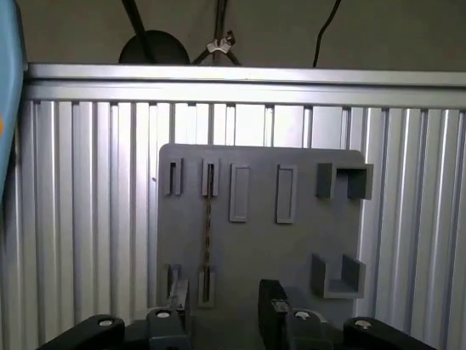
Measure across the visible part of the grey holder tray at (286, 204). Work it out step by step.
True size ≈ 20.6 cm
Edges: (157, 246), (356, 251)
Size in the image = √((356 - 157)² + (251 - 246)²) = 199 px
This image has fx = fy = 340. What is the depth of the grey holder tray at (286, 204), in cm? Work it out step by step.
Distance = focal length × true size / size in the image = 340 × 20.6 / 199 = 35.2 cm
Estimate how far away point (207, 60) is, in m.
0.890
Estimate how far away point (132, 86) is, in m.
0.342
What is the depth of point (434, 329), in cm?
35.7
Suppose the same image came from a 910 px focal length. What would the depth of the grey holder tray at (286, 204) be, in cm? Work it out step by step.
Distance = focal length × true size / size in the image = 910 × 20.6 / 199 = 94.2 cm
